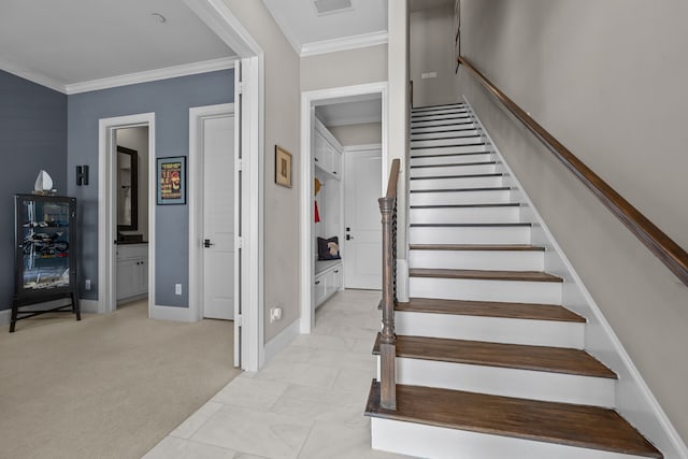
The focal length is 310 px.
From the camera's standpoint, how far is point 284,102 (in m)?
2.82

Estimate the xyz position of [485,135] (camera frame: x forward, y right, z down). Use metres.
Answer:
(3.64, 1.66, -1.10)

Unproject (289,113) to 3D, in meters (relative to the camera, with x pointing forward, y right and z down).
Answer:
(2.95, -0.52, -1.11)

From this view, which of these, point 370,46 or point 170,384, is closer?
point 170,384

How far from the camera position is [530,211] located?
2.41 metres

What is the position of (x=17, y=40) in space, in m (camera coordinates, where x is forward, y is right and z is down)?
(2.92, -3.09, -1.79)

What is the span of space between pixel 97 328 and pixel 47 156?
85.9 inches

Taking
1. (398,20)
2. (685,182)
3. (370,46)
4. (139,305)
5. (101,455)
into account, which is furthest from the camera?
(139,305)

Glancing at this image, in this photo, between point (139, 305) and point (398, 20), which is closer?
point (398, 20)

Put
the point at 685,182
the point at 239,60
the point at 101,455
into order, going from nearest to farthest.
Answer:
the point at 685,182
the point at 101,455
the point at 239,60

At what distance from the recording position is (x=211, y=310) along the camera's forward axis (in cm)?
358

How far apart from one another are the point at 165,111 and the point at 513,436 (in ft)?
13.9

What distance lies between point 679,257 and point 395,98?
1.58 metres

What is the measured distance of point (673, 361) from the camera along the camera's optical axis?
112 centimetres

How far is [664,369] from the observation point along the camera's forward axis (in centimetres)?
117

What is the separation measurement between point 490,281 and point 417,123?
3.13m

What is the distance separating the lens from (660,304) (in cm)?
118

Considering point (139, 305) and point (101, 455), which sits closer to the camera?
point (101, 455)

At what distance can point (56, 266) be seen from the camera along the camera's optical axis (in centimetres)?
352

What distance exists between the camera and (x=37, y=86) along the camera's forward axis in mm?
3594

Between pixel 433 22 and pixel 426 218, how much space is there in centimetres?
485

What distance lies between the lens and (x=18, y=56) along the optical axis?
320 centimetres

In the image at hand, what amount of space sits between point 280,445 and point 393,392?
629 mm
